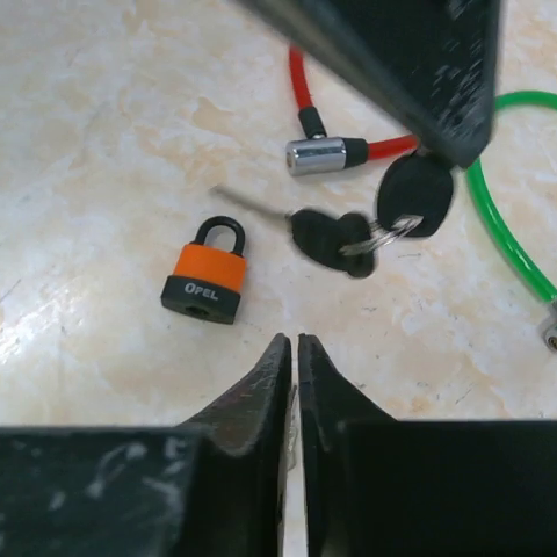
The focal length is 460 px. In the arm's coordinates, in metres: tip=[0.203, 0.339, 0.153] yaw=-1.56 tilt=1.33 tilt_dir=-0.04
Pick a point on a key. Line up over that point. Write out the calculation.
Key: at (417, 186)
Going straight down, the gripper lands at: (250, 415)
Offset right in the picture ≈ 0.020 m
Offset up in the picture ≈ 0.028 m
Picture right, in the arm's axes = (cos(yaw), sin(yaw)) = (cos(-1.56), sin(-1.56)) = (0.011, -1.000)
Picture up, in the arm's axes = (-sin(yaw), cos(yaw)) = (1.000, 0.011)
Move = offset right · picture right + offset up · picture up = 0.020 · (0.011, -1.000) + 0.028 · (1.000, 0.011) = (0.028, -0.020) m
Target = tip + move = (0.203, 0.339) + (0.028, -0.020) = (0.231, 0.319) m
Length of the move = √(0.028² + (-0.020)²) = 0.034 m
Lined up already (within 0.02 m)? 0.034 ≥ 0.02, so no
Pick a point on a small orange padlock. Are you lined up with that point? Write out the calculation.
Small orange padlock: at (202, 287)
Going straight down, the gripper lands at: (250, 415)
Offset right in the picture ≈ -0.036 m
Offset up in the picture ≈ 0.068 m
Picture right, in the arm's axes = (cos(yaw), sin(yaw)) = (cos(-1.56), sin(-1.56)) = (0.011, -1.000)
Picture up, in the arm's axes = (-sin(yaw), cos(yaw)) = (1.000, 0.011)
Move = offset right · picture right + offset up · picture up = -0.036 · (0.011, -1.000) + 0.068 · (1.000, 0.011) = (0.068, 0.037) m
Target = tip + move = (0.203, 0.339) + (0.068, 0.037) = (0.271, 0.376) m
Length of the move = √(0.068² + 0.037²) = 0.077 m
Lined up (within 0.02 m)? 0.077 ≥ 0.02, so no
